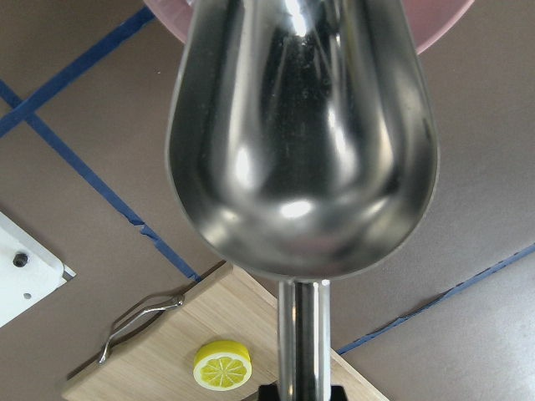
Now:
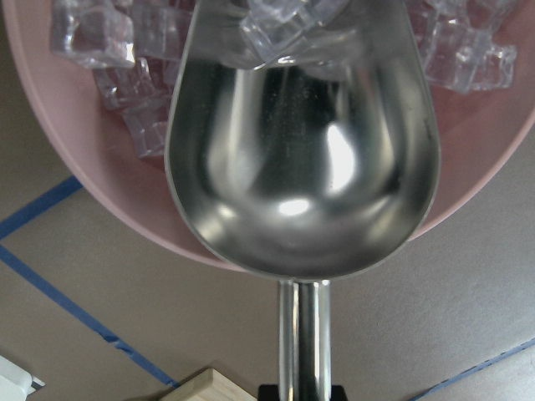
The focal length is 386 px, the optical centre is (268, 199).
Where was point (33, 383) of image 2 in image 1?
[65, 273]
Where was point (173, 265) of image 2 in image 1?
hidden
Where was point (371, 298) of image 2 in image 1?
hidden
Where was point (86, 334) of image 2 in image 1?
[114, 218]
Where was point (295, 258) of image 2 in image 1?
moved
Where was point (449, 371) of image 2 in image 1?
[462, 273]
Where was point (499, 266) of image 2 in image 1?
[504, 150]
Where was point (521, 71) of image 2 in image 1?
out of view
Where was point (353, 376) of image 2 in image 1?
[367, 275]
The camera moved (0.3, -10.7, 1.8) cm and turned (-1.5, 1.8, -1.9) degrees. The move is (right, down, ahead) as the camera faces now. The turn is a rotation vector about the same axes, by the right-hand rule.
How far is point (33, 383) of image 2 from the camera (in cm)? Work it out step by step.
In image 1: (65, 273)
Lens distortion: small
Corrected for the turn = (65, 273) rotated by (1.5, -1.8, 1.9) degrees = (48, 257)
Disparity in y = 257 - 383 = -126 px
Pixels from centre = 257 - 199 = 58 px
Depth = (focal length * move down - pixels from centre * move ahead) / disparity = (386 * (-10.7) - 58 * 1.8) / (-126) = (-4130.2 - 104.4) / (-126) = -4234.6 / (-126) = 33.6 cm
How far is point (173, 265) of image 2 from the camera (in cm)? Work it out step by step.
In image 1: hidden, so can't triangulate
Depth ≈ 29.2 cm
